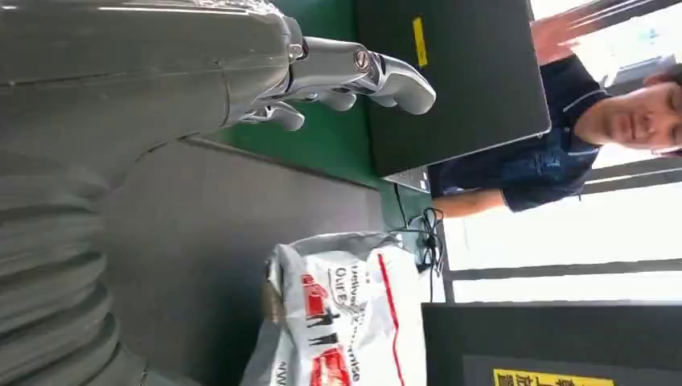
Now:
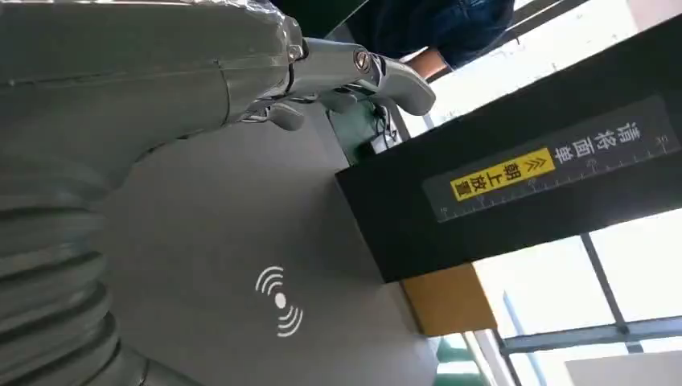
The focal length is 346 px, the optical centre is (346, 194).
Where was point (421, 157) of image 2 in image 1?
[464, 326]
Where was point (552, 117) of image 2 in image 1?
[627, 350]
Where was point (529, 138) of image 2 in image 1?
[594, 361]
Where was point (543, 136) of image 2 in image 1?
[611, 366]
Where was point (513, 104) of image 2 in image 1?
[583, 317]
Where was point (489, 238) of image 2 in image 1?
out of view
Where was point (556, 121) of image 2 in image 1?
[631, 356]
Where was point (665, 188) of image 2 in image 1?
out of view
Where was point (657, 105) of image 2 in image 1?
out of view
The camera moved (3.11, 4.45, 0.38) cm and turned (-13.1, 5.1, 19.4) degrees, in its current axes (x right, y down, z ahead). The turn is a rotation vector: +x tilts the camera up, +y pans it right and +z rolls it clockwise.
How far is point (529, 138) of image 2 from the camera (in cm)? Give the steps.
In image 1: (594, 361)
Lens distortion: small
With the camera's turn undone = (594, 361) rotated by (13.1, -5.1, -19.4) degrees = (563, 192)
Disparity in y = 192 − 138 = 54 px
Pixels from centre = 192 − 194 = -2 px
Depth = (focal length × move down − pixels from centre × move ahead) ÷ disparity = (346 × 4.45 − (-2) × 0.38) ÷ 54 = (1539.7 − (-0.76)) ÷ 54 = 1540.46 ÷ 54 = 28.5 cm
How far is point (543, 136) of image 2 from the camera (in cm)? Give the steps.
In image 1: (611, 366)
Lens distortion: small
With the camera's turn undone = (611, 366) rotated by (13.1, -5.1, -19.4) degrees = (578, 191)
Disparity in y = 191 − 136 = 55 px
Pixels from centre = 191 − 194 = -3 px
Depth = (focal length × move down − pixels from centre × move ahead) ÷ disparity = (346 × 4.45 − (-3) × 0.38) ÷ 55 = (1539.7 − (-1.14)) ÷ 55 = 1540.84 ÷ 55 = 28.0 cm
